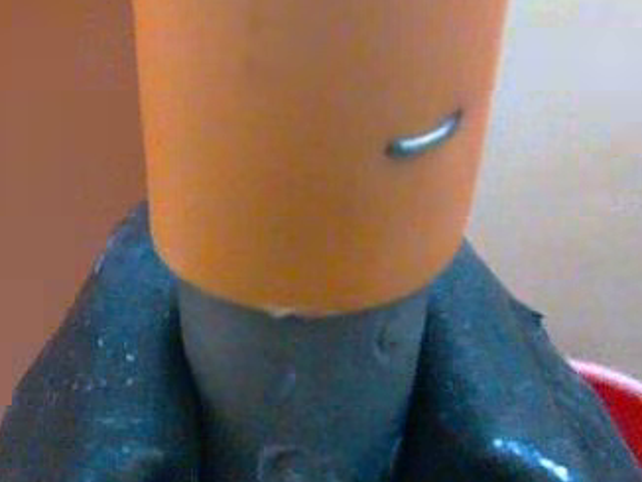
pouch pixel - Not found.
pixel of the broom handle - (329,8)
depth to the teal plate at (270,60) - No teal plate in this image.
